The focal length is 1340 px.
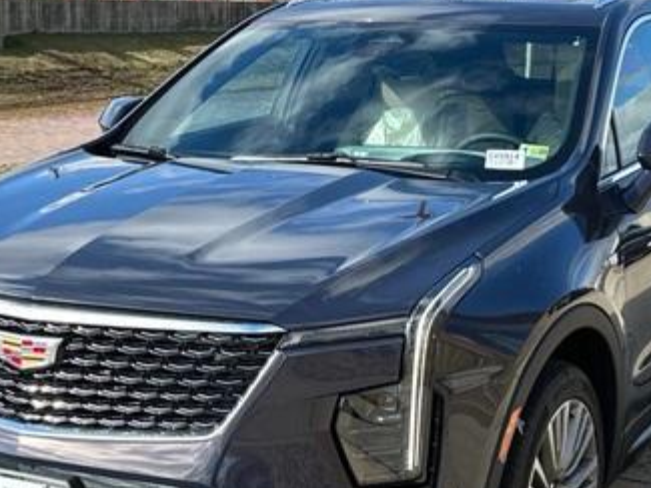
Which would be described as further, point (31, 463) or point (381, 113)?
point (381, 113)

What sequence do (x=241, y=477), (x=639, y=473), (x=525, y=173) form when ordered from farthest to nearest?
(x=639, y=473) > (x=525, y=173) > (x=241, y=477)

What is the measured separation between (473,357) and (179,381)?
2.29 feet

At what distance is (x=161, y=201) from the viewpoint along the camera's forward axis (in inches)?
146

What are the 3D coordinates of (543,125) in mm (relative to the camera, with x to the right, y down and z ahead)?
(681, -370, 4216)

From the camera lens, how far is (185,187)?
12.7 ft

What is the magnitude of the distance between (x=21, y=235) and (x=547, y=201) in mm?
1445

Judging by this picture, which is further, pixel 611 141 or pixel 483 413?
pixel 611 141

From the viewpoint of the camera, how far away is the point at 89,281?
10.3 ft

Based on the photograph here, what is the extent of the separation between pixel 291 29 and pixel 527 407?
2.05 metres

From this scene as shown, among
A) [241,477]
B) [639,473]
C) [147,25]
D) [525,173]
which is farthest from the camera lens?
[147,25]

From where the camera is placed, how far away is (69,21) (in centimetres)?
3451

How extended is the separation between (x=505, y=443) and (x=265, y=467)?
2.17ft

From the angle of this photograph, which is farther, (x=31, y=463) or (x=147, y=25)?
(x=147, y=25)

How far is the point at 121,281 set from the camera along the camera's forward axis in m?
3.13

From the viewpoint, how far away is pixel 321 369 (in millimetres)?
2977

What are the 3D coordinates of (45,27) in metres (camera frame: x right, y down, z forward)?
(-7.01, -5.42, 33.74)

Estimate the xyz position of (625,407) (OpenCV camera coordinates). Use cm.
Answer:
(92, 50, 410)

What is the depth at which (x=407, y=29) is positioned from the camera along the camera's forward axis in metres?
4.71

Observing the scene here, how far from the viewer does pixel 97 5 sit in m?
35.8

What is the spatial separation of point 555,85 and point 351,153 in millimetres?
707

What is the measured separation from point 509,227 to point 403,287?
532mm

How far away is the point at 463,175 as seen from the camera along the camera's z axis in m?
4.02
